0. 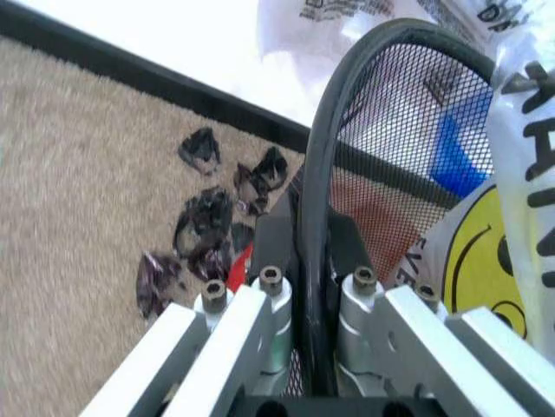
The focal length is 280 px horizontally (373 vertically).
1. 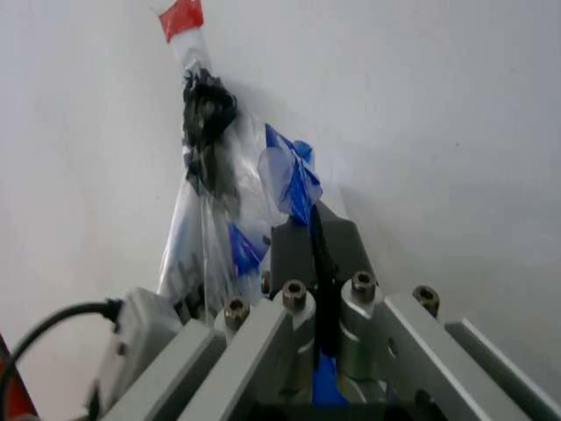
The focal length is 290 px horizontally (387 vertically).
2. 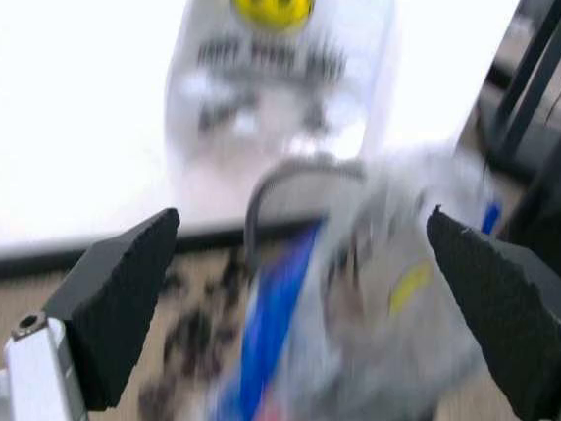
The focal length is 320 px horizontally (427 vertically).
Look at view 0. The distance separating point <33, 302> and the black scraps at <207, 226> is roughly 20.4cm.
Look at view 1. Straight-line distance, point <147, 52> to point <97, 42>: 8.8cm.
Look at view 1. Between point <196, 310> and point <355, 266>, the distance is 29.2cm.
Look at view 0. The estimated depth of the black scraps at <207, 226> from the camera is 40.7cm.
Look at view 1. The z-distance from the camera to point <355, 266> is 9.9cm.
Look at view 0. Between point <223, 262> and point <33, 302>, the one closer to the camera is point <33, 302>.
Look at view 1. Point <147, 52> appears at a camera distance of 36.0cm.
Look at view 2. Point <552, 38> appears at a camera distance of 103.6cm.
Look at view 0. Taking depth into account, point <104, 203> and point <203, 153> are 14.5cm apart.
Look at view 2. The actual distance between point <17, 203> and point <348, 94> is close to 49.5cm.
